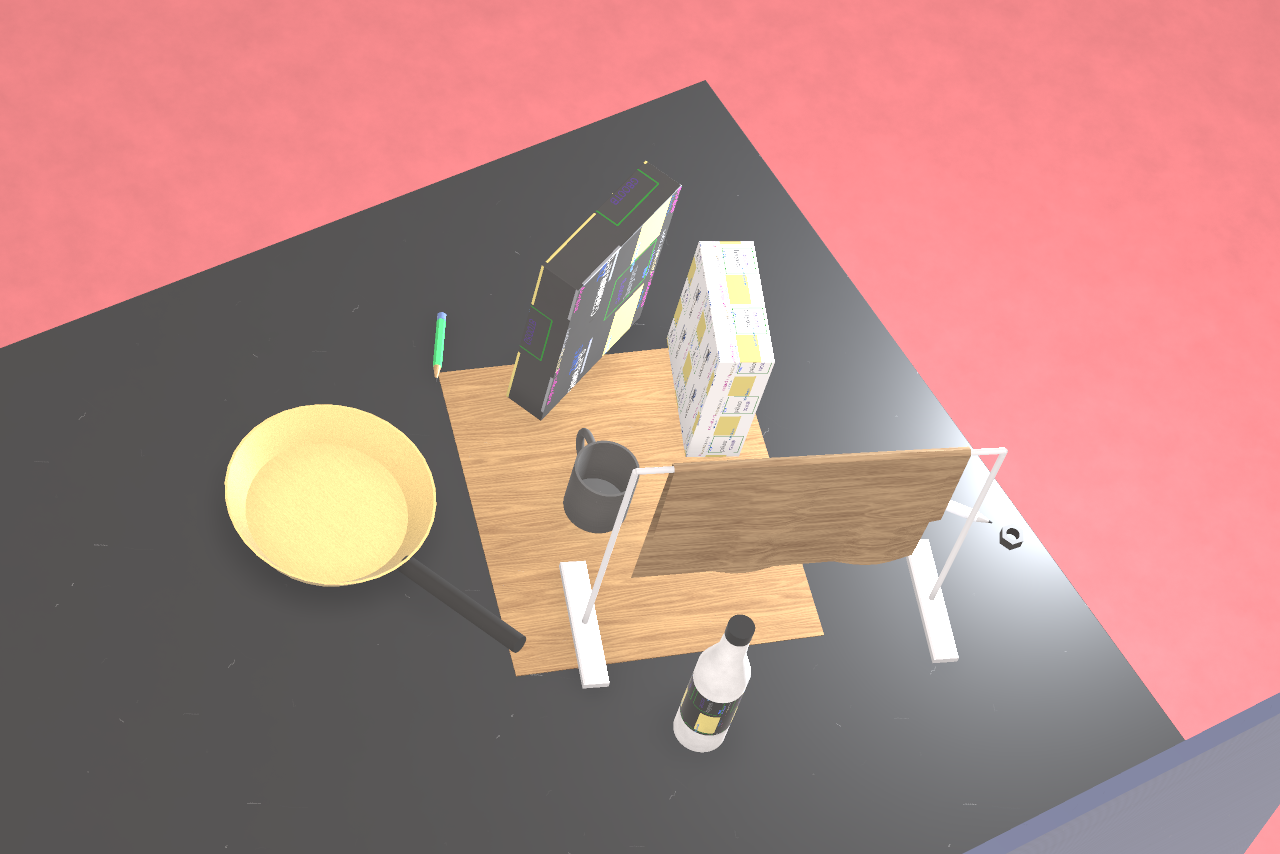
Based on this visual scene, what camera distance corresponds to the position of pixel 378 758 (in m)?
3.892

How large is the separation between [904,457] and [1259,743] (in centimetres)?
48.2

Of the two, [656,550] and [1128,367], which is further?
[1128,367]

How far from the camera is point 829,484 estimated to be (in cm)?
384.2

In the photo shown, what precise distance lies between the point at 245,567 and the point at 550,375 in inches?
16.40

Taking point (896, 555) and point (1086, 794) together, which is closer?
point (1086, 794)

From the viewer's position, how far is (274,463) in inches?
160.21

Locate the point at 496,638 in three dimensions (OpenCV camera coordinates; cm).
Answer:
(-15.9, 23.4, 393.1)

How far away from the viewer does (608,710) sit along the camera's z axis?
3.977m

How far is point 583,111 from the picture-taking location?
5565 mm

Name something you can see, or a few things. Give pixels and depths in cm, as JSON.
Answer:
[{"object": "box", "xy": [720, 349], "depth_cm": 402.5}, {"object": "pan", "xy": [341, 504], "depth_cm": 405.6}]

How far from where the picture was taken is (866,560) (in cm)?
402.7

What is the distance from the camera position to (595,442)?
13.356 ft

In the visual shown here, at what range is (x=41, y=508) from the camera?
13.077 ft

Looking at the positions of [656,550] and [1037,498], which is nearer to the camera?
[656,550]

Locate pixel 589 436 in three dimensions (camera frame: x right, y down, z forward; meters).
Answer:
(-0.058, 0.011, 4.085)

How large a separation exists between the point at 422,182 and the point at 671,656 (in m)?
1.581

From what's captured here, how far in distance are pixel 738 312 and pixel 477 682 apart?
0.517 metres
